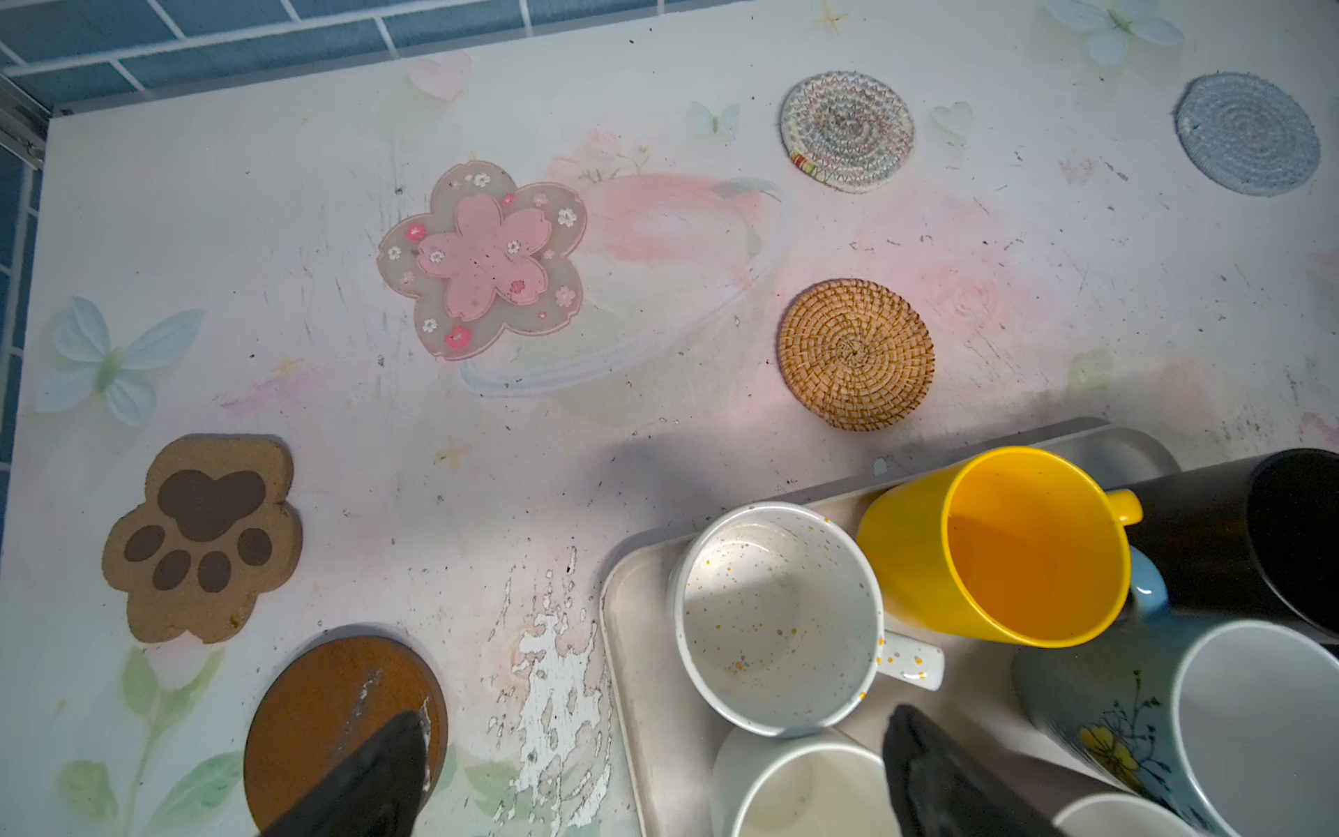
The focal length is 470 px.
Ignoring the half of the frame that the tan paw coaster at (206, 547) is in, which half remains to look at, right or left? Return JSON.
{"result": "right"}

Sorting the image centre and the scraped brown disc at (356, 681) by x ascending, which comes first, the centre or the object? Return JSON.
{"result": "the object"}

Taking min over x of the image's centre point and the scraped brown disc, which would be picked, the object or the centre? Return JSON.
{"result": "the object"}

